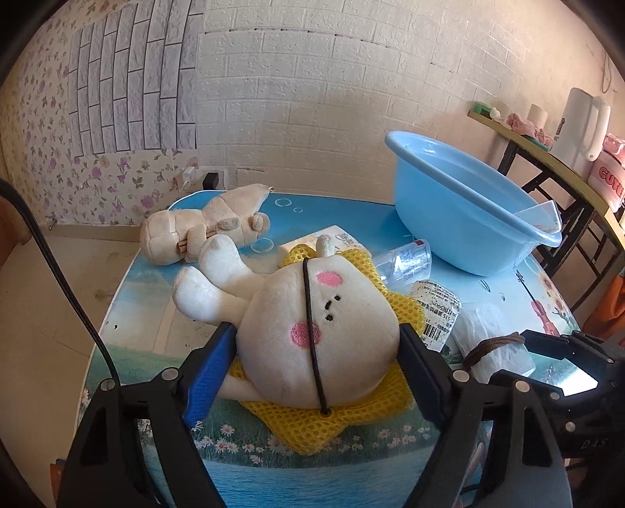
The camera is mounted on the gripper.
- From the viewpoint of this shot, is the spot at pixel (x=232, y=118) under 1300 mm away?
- Yes
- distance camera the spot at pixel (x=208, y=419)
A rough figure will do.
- Its depth is about 4 in.
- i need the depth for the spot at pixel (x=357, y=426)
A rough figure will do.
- 4 in.
